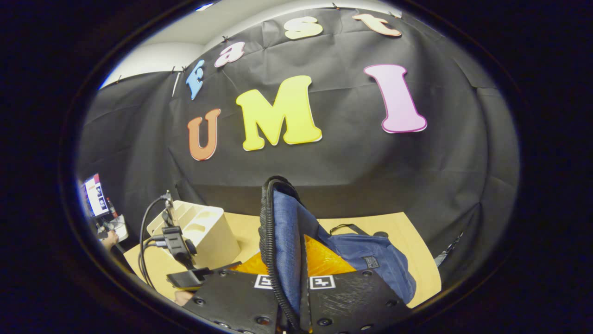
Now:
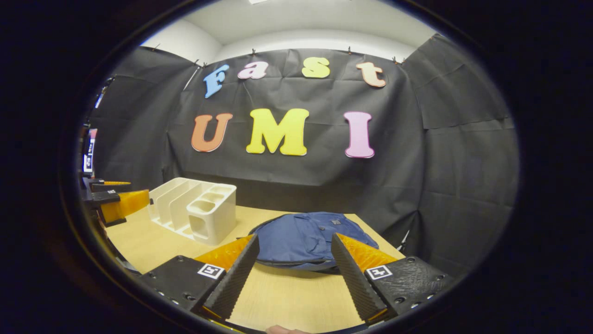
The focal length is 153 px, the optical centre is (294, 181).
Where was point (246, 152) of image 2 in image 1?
[245, 150]
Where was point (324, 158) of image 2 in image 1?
[350, 140]
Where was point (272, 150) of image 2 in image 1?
[274, 141]
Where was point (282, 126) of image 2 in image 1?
[278, 106]
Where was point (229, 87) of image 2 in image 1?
[210, 81]
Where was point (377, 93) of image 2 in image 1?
[397, 43]
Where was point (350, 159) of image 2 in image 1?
[391, 136]
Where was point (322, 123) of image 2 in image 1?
[336, 88]
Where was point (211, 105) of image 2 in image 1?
[198, 105]
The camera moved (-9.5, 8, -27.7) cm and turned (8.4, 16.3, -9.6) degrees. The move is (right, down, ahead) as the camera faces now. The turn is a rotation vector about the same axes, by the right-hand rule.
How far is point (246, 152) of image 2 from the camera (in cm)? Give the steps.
Same point in image 1: (245, 150)
Lens distortion: small
With the camera's turn undone = (245, 150) rotated by (-8.4, -16.3, 9.6) degrees = (198, 158)
Shift in x = 198 - 246 = -48 px
Pixels from centre = 198 - 294 = -96 px
Depth = (focal length * move right - pixels from centre * move ahead) / shift = (153 * (-9.5) - (-96) * (-27.7)) / (-48) = (-1453.5 - 2659.2) / (-48) = -4112.7 / (-48) = 85.7 cm
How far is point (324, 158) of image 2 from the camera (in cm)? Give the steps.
Same point in image 1: (350, 140)
Lens distortion: too large to triangulate
Estimated depth: about 83.2 cm
